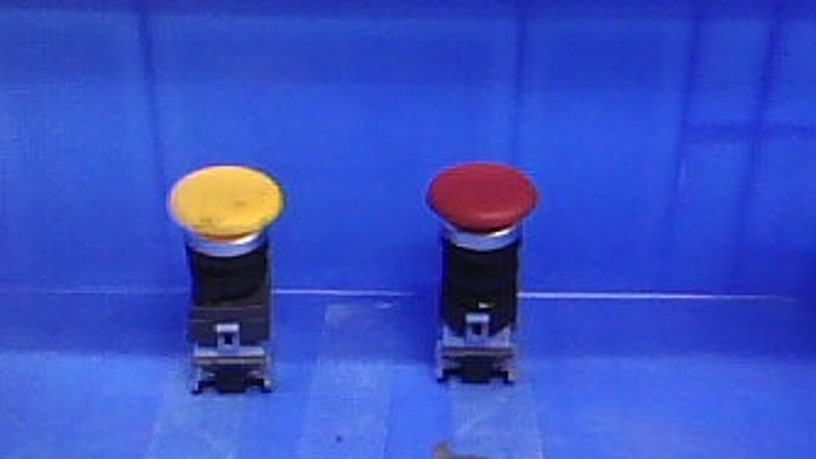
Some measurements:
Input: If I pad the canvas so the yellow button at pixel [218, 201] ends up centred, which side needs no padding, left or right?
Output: Right
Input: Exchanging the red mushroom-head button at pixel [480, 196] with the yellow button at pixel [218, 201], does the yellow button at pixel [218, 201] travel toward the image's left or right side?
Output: Right
